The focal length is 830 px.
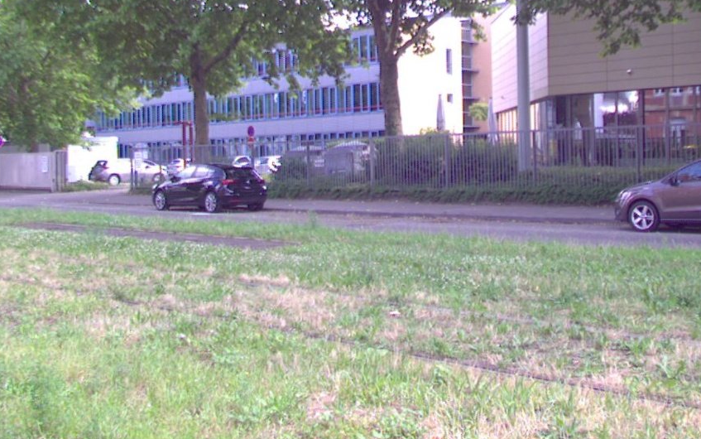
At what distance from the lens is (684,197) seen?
47.9 ft

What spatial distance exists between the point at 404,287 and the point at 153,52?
30.4m

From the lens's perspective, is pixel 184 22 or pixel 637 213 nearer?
pixel 637 213

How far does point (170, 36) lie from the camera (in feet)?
124

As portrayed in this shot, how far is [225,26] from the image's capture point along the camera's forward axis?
30.3m

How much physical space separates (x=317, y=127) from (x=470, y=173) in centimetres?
3605

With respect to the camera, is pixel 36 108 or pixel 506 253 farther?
pixel 36 108

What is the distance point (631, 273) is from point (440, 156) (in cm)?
1618

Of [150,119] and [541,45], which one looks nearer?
[541,45]

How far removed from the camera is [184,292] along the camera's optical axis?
900cm

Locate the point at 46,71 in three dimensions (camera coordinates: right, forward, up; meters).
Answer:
(-15.65, 43.98, 7.53)

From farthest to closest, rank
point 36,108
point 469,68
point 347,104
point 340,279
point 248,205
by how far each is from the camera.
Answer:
1. point 469,68
2. point 347,104
3. point 36,108
4. point 248,205
5. point 340,279

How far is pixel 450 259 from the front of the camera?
11.2 metres

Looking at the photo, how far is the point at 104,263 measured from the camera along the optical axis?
1196cm

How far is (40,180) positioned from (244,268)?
34.9 meters

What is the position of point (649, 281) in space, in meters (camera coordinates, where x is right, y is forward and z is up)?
(3.05, 8.25, -0.62)

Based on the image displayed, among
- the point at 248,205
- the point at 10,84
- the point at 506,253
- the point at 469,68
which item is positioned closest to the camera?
the point at 506,253

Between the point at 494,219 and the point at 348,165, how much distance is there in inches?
416

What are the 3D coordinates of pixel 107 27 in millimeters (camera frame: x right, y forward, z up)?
(-9244, 32077, 7140)

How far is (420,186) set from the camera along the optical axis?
2550 centimetres

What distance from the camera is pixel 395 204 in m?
25.4

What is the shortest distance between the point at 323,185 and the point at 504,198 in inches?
320

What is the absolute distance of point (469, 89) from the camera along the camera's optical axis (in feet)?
208
